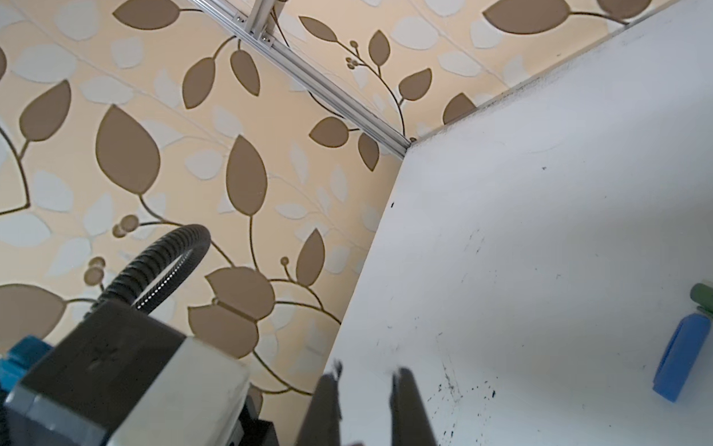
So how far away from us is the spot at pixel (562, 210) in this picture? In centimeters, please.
41.8 cm.

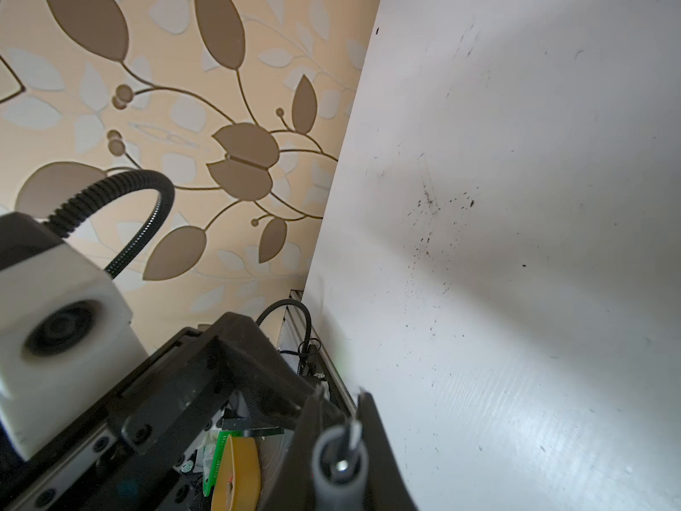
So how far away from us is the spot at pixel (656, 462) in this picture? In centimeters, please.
14.8 cm.

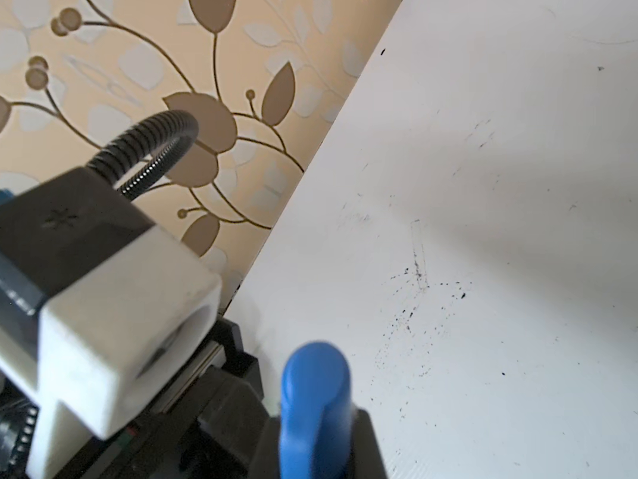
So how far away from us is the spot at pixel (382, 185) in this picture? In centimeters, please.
55.8 cm.

